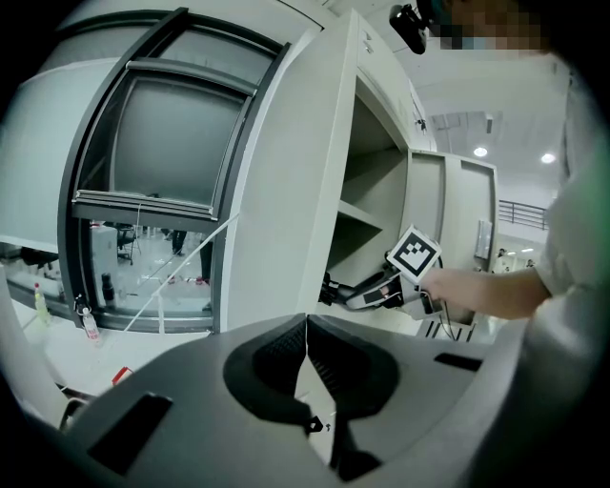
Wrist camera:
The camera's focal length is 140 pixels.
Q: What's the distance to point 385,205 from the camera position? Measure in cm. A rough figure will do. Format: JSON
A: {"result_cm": 37}
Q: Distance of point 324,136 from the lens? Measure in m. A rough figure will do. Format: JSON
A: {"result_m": 0.15}
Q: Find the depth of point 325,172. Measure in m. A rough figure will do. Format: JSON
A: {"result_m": 0.14}
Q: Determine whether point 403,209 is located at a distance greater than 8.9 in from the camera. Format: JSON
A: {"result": true}
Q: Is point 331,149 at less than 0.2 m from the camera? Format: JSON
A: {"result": true}
